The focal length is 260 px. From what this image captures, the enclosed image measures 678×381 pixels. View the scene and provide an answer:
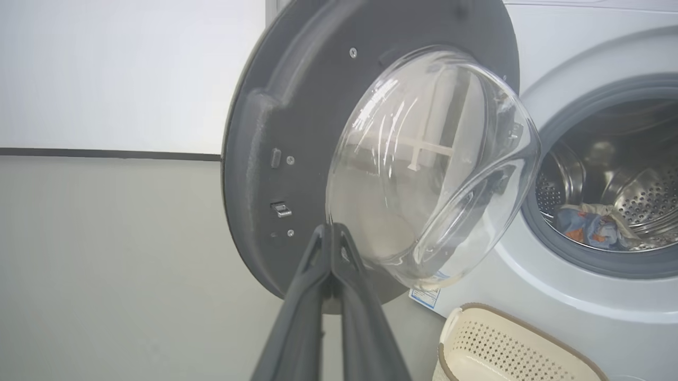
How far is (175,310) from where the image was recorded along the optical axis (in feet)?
2.102

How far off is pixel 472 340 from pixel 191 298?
2.297ft

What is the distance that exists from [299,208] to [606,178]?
0.798 metres

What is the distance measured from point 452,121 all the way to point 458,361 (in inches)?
23.09

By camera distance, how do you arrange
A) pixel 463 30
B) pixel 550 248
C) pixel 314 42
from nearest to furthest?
pixel 314 42 → pixel 463 30 → pixel 550 248

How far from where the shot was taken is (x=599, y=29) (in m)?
0.335

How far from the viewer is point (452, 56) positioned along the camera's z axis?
24.0 cm

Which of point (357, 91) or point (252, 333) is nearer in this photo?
point (357, 91)

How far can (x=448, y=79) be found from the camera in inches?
9.08

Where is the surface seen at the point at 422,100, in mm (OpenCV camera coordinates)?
(74, -74, 224)

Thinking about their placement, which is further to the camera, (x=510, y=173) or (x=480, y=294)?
(x=480, y=294)

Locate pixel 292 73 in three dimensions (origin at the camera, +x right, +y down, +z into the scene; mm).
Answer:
(-33, -82, 191)

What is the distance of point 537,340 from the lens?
499 mm

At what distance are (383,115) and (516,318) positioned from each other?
1.865ft

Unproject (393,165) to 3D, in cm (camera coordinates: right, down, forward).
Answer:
(4.9, -1.6, 22.4)

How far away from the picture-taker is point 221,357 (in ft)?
1.781

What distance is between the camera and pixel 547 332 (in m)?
0.501

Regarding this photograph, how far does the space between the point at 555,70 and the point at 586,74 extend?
0.040 meters

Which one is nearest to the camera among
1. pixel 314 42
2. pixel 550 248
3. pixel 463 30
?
pixel 314 42

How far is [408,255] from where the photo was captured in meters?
0.249

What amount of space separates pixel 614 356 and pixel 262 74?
29.02 inches

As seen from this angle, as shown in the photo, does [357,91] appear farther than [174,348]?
No

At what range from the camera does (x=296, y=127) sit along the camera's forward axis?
202 millimetres
